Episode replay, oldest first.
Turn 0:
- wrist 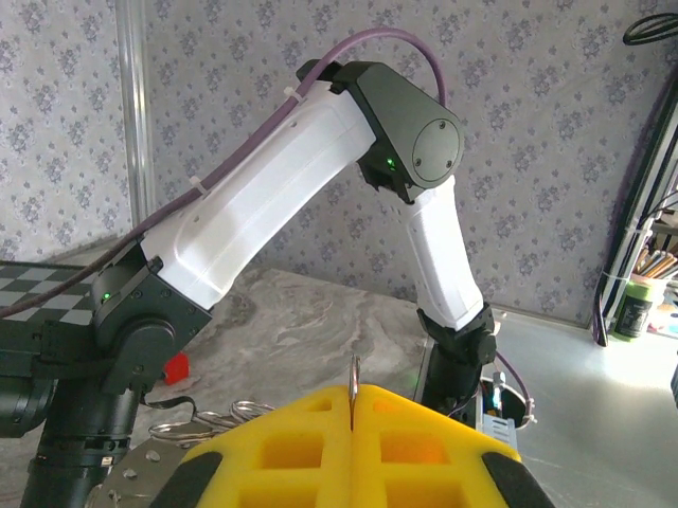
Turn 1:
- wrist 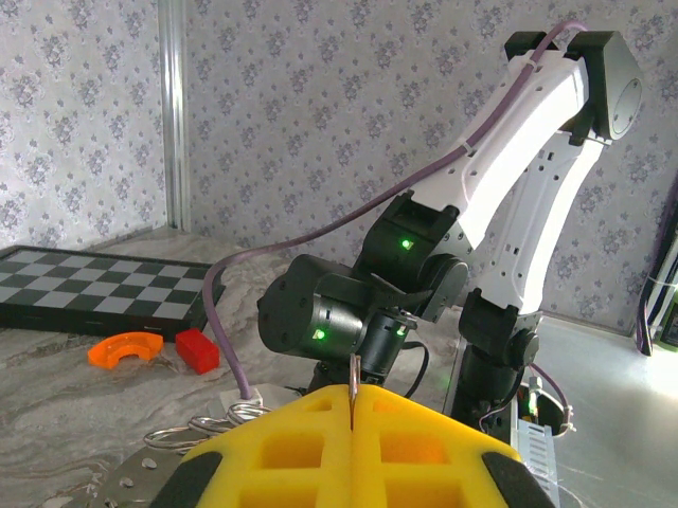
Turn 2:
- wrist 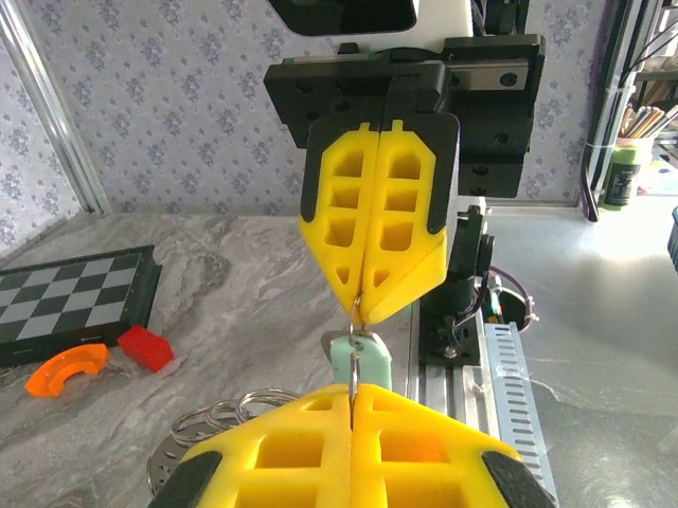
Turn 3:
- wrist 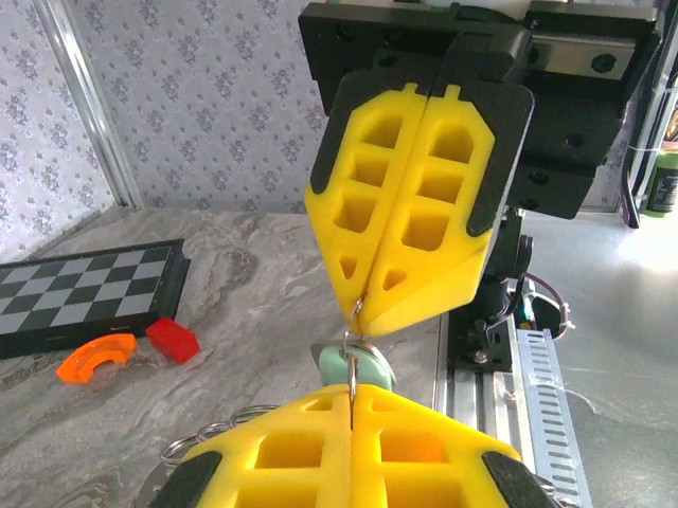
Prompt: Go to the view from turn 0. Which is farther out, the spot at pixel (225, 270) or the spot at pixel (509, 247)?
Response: The spot at pixel (509, 247)

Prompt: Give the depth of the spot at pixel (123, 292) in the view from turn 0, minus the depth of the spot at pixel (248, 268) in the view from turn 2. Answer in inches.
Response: -15.4 in

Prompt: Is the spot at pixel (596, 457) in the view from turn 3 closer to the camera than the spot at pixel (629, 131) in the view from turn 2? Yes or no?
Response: Yes

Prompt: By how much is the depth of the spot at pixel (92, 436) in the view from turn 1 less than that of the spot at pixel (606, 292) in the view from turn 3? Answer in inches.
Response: 4.9 in

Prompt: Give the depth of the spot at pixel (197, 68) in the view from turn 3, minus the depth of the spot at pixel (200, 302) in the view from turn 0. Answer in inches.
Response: 19.1 in

